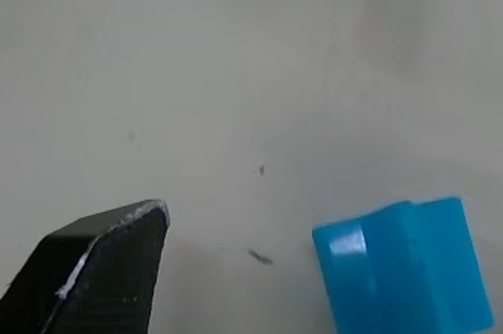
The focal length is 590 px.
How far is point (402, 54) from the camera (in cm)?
14.9
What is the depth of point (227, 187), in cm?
13.5
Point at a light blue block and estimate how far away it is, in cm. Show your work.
Position in the image: (399, 264)
Edges: (331, 298), (476, 258)
Apparent size = sqrt((476 - 331)^2 + (298 - 258)^2) = 150 px
Real size: about 2.9 cm
Distance from the camera = focal length * real size / apparent size = 590 * 2.9 / 150 = 11.4 cm
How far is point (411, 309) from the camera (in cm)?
10.9
